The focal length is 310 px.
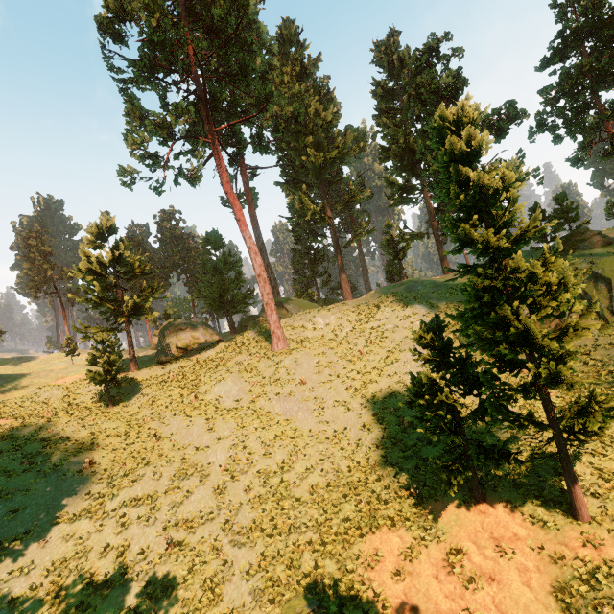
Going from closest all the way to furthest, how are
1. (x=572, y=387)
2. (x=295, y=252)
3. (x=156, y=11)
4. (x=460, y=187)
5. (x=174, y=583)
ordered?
(x=572, y=387), (x=460, y=187), (x=174, y=583), (x=156, y=11), (x=295, y=252)

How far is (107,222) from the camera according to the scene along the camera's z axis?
31688mm

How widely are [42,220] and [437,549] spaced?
98679 millimetres

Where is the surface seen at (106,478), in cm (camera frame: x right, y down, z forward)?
(-1167, 994, 1783)

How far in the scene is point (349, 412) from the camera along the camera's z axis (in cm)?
2188

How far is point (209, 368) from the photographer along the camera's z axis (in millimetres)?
29422

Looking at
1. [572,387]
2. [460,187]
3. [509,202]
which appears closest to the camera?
[572,387]

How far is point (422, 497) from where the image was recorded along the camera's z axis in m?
15.2

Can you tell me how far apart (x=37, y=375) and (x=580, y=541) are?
46535 millimetres

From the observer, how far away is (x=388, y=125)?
151 ft

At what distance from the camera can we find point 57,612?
12.3 meters

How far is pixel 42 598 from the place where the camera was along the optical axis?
42.3ft

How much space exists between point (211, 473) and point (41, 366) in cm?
5027

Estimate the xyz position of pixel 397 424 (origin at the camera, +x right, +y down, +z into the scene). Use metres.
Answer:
(5.97, 7.74, 20.22)

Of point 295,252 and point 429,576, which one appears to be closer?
point 429,576

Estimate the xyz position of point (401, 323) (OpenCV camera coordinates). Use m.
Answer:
(9.32, 1.66, 30.27)

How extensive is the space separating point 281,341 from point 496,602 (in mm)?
22574

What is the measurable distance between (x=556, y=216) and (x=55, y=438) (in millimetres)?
50113

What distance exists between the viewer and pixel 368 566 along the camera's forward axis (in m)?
12.8

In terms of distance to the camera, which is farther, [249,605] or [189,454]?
[189,454]

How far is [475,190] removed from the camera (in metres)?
11.0

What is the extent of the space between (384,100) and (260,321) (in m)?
41.0

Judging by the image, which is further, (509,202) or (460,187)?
(460,187)
